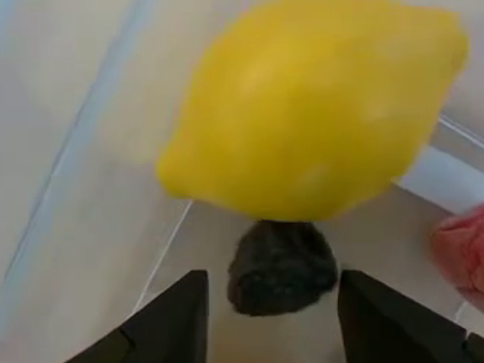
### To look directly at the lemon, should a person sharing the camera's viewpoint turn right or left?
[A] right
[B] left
[A] right

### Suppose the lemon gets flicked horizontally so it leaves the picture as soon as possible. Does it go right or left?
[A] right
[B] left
[A] right

